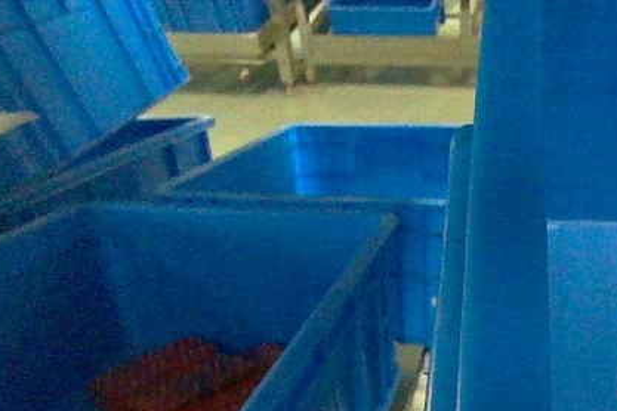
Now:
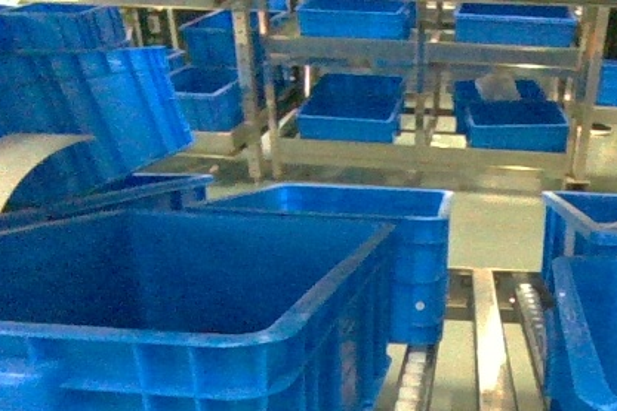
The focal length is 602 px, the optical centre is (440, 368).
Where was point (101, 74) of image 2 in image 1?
[55, 16]
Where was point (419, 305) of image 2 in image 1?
[433, 301]
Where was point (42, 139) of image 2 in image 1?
out of view
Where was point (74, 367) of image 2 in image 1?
out of view
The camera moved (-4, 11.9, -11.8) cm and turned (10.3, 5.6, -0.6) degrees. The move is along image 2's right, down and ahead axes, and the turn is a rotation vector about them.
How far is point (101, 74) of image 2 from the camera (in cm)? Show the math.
Match in image 1: (55, 16)
Lens distortion: small
Without the rotation = (55, 16) rotated by (-10.3, -5.6, 0.6) degrees = (8, 127)
Parallax in x = 8 - 101 = -93 px
Pixels from centre = 8 - 440 = -432 px
Depth = (focal length × move right - pixels from centre × move ahead) / parallax = (602 × (-4) - (-432) × (-11.8)) / (-93) = (-2408 - 5097.6) / (-93) = -7505.6 / (-93) = 80.7 cm
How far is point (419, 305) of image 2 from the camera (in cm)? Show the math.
Match in image 1: (433, 301)
Lens distortion: small
Without the rotation = (433, 301) rotated by (-10.3, -5.6, 0.6) degrees = (374, 409)
Parallax in y = 409 - 305 = 104 px
Pixels from centre = 409 - 368 = 41 px
Depth = (focal length × move down - pixels from centre × move ahead) / parallax = (602 × 11.9 - 41 × (-11.8)) / 104 = (7163.8 - (-483.8)) / 104 = 7647.6 / 104 = 73.5 cm
